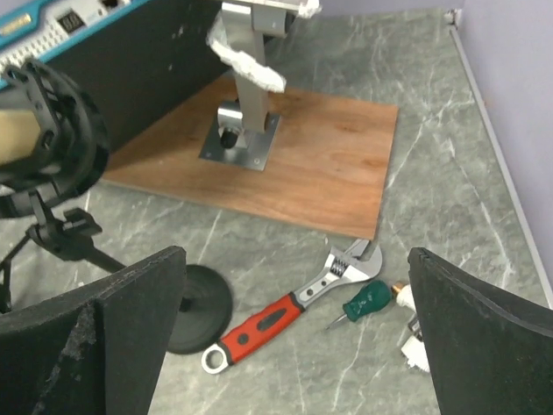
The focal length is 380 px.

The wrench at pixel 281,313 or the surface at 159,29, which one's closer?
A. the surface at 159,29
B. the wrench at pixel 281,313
A.
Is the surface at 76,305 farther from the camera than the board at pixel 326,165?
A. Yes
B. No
B.
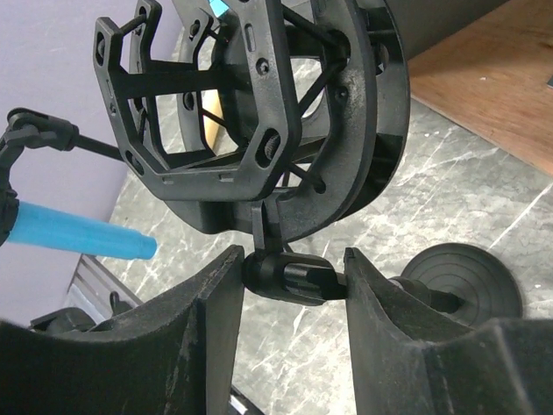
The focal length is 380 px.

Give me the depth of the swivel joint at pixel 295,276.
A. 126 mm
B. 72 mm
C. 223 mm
A.
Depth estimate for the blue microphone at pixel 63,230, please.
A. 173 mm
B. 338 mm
B.
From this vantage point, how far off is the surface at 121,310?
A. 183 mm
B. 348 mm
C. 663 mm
C.
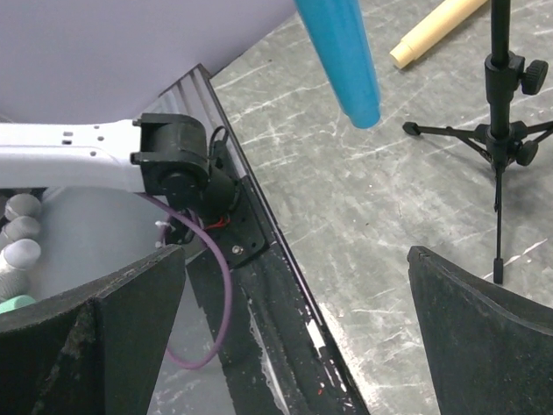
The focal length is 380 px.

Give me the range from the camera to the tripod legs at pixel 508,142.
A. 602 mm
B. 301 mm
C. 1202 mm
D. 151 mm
B.
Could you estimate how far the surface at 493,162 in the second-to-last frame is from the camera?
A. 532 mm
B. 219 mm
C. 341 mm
C.
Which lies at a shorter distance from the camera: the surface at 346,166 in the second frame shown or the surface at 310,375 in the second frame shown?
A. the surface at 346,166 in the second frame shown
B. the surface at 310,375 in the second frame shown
A.
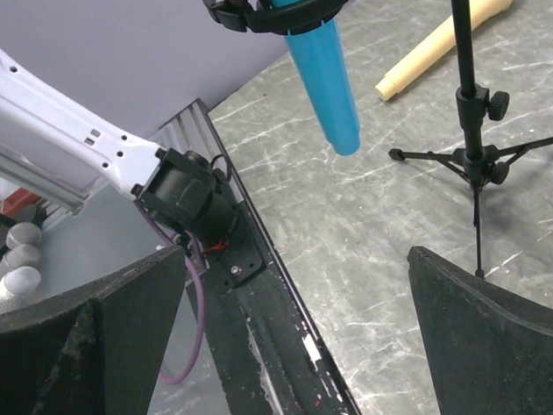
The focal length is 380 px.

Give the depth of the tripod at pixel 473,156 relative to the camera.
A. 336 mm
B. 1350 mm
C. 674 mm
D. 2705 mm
A.
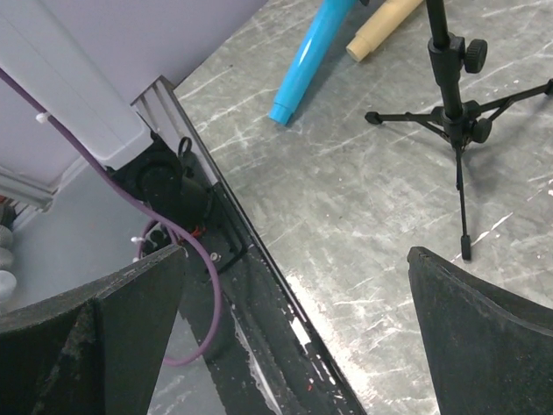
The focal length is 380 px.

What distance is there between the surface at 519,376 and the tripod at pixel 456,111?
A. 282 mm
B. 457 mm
A.
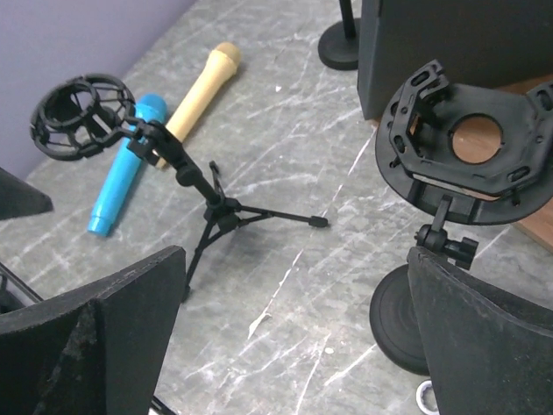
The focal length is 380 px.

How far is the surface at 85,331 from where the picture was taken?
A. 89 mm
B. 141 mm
A.
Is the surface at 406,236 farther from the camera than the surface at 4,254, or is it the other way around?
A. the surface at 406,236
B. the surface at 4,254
B.
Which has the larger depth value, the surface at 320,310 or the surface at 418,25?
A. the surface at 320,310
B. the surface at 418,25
A.
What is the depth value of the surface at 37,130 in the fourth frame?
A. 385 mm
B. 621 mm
A.
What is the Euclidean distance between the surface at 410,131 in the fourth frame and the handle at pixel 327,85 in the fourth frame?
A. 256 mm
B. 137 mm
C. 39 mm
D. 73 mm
A.
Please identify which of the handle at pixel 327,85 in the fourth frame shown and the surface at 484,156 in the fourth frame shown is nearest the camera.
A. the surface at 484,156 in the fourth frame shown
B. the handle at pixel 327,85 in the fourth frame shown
B.
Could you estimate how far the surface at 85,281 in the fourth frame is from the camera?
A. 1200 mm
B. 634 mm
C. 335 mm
B.
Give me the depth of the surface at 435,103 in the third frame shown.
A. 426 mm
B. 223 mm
A.
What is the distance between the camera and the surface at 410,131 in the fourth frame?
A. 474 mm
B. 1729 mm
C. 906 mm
A.
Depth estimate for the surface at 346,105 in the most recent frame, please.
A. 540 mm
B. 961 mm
A.
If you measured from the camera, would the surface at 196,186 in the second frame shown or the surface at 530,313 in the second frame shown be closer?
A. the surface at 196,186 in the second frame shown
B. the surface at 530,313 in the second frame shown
A.
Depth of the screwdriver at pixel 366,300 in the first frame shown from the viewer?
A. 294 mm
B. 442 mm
B.
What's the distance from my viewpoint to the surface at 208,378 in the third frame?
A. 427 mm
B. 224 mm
A.
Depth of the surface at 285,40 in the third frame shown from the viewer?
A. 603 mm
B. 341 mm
A.
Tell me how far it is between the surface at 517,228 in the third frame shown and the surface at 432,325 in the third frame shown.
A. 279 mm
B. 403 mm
A.
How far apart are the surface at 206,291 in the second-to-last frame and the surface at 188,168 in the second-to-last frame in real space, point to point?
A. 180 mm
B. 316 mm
A.
